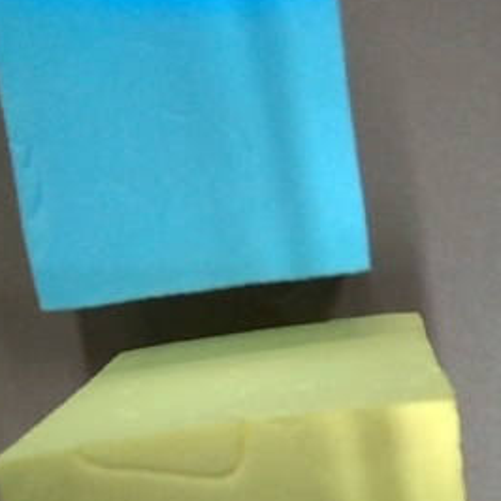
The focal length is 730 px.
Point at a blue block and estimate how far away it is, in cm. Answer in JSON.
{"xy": [170, 57], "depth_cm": 11.9}
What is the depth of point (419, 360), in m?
0.122
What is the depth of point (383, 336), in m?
0.146
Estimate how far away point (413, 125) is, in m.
0.176
